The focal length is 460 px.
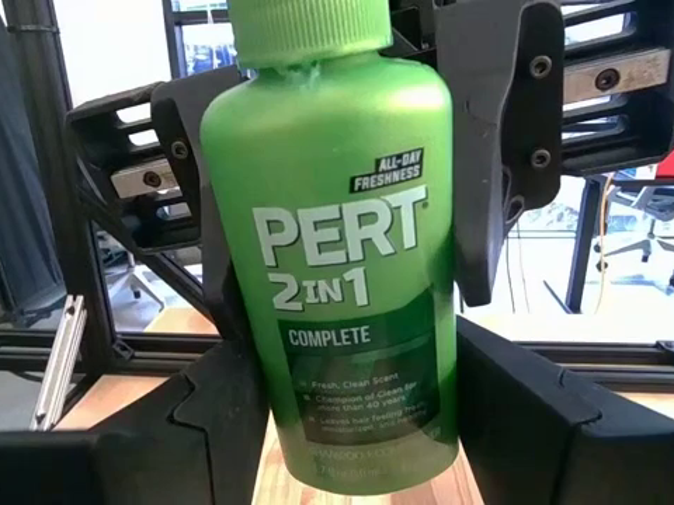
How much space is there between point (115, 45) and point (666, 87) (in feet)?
11.38

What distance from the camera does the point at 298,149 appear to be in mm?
62

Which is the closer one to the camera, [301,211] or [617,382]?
[301,211]

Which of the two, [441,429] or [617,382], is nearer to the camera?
[441,429]

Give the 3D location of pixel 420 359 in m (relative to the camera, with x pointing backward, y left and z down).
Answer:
(-0.078, -0.014, 0.018)

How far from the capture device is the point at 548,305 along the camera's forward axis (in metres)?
2.61

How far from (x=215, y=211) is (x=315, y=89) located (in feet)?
0.12

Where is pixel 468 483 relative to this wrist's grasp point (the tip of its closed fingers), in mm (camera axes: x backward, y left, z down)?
(-287, -107, 181)

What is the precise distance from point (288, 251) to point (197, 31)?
11.432 ft

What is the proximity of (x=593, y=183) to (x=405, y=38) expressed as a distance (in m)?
2.48

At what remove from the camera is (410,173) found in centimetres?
6.5

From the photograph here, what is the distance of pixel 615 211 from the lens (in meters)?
3.24

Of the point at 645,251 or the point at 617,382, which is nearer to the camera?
the point at 617,382

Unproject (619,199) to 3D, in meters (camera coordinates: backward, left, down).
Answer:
(-3.058, -1.862, -0.348)

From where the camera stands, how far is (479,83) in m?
0.10

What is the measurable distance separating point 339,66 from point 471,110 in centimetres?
4.1

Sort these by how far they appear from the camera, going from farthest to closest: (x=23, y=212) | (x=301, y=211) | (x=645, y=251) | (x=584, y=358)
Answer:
(x=645, y=251), (x=23, y=212), (x=584, y=358), (x=301, y=211)

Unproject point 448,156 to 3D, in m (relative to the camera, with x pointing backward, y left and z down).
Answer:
(-0.071, -0.017, -0.015)

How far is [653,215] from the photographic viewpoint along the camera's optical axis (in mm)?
2938

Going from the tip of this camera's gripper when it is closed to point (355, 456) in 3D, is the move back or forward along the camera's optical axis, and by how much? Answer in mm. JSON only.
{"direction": "back", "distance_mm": 27}

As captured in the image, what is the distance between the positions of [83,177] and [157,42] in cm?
302.6

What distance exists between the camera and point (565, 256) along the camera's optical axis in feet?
10.44

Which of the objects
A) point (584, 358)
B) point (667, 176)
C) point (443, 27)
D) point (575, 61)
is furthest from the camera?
point (667, 176)

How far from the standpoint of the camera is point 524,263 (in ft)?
10.25

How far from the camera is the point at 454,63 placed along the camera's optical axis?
0.348 feet

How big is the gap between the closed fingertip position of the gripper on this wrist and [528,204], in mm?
67

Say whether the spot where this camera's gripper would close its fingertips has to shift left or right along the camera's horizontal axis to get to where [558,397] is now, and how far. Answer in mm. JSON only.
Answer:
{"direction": "right", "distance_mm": 25}
